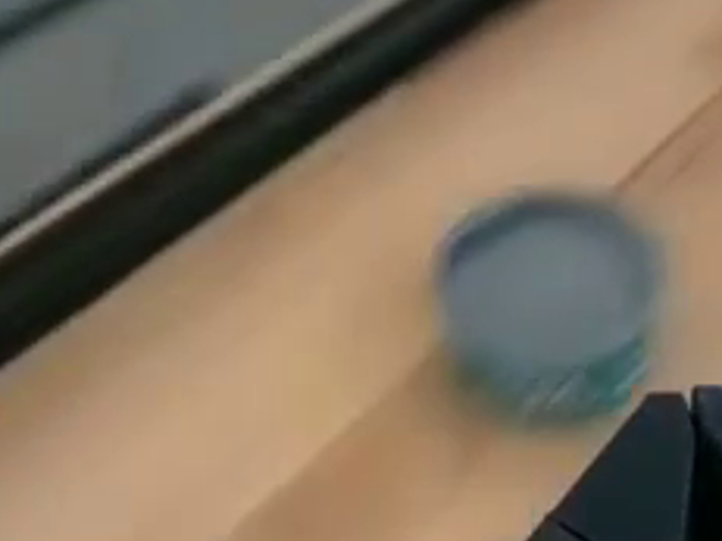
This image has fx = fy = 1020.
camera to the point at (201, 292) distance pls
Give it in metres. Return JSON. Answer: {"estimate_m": 0.342}
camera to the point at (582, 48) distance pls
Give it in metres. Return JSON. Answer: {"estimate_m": 0.389}
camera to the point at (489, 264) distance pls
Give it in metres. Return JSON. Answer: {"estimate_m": 0.293}
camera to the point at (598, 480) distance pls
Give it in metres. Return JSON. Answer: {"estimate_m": 0.080}
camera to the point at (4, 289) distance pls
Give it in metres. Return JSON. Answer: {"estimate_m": 0.339}
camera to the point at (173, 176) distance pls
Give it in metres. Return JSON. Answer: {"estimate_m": 0.359}
